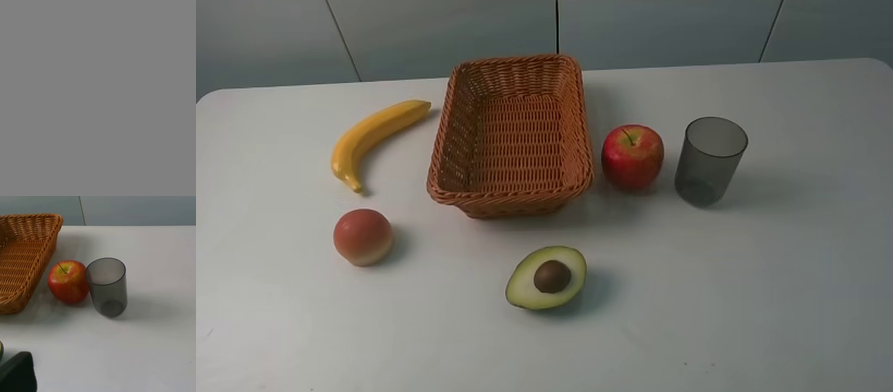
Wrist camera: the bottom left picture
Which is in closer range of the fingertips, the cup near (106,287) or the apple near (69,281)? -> cup
